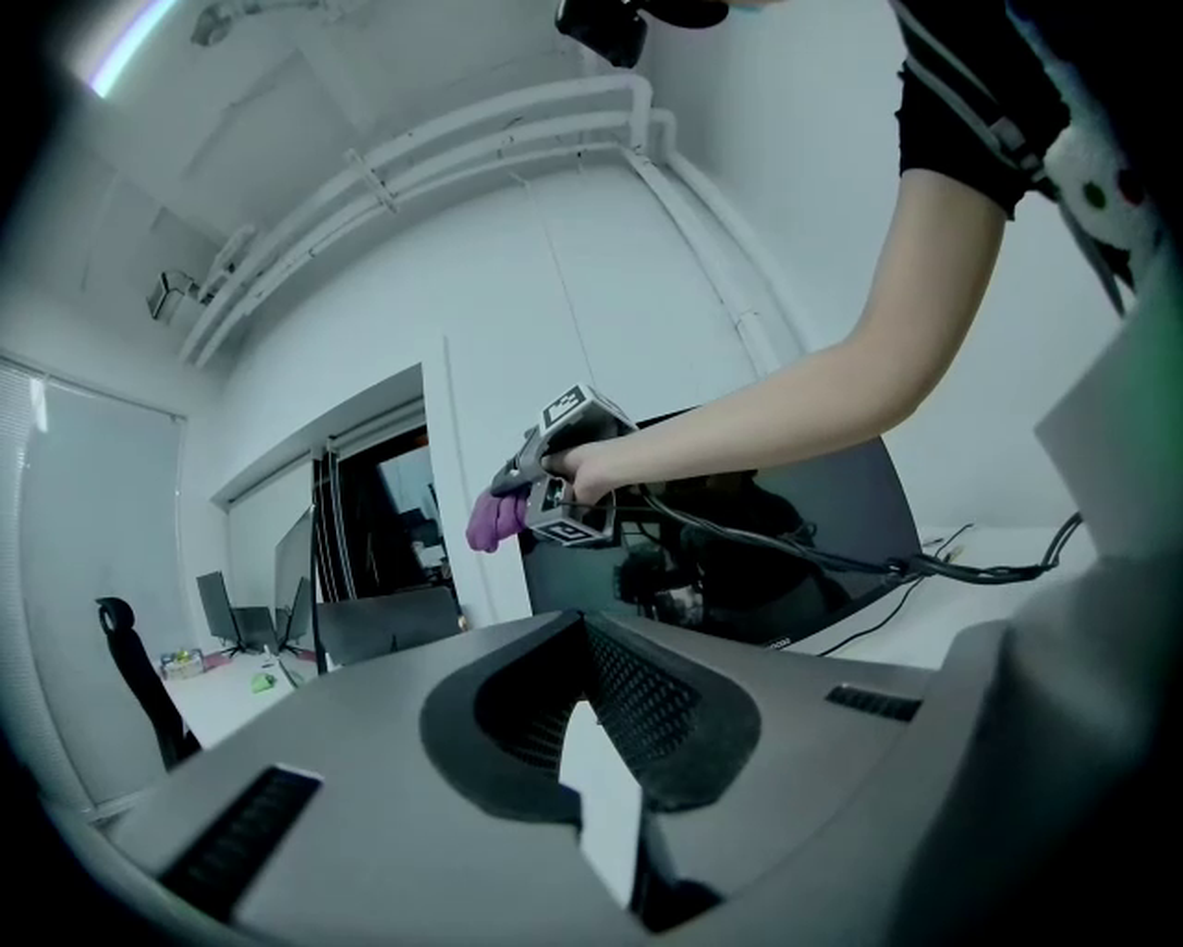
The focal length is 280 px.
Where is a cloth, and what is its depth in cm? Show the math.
Pixel: (500, 518)
Edges: (495, 550), (497, 498)
Size in pixels = √((497 − 495)² + (550 − 498)²) = 52 px
True size ≈ 6.6 cm
Depth = focal length × true size / size in pixels = 280 × 6.6 / 52 = 35.5 cm
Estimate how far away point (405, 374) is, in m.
0.955
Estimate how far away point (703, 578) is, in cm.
35.2
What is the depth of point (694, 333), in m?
0.852
